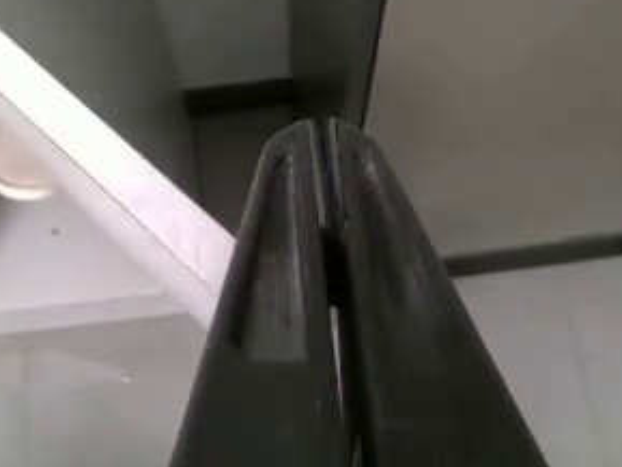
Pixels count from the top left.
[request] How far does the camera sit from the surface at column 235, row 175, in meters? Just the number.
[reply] 1.089
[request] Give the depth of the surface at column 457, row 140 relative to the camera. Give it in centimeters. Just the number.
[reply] 51.5
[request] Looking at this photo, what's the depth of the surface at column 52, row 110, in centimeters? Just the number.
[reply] 16.3
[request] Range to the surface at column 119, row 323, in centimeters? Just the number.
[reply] 102.9
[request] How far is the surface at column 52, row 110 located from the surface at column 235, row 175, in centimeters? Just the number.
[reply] 93.0
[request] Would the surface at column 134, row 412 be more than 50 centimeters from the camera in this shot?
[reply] yes
